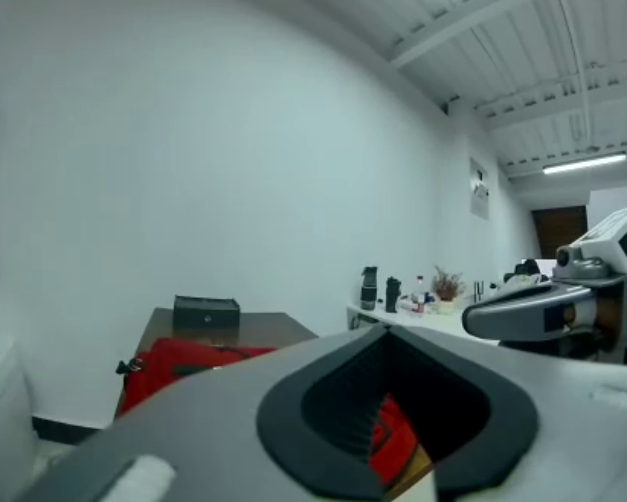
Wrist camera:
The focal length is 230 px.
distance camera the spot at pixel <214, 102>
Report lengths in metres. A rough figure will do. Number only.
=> 0.94
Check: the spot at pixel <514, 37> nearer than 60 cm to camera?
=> No.
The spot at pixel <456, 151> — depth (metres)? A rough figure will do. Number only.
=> 1.74
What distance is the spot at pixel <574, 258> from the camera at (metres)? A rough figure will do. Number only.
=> 0.13
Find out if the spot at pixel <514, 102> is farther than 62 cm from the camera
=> Yes.
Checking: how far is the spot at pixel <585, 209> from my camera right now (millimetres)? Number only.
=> 2519
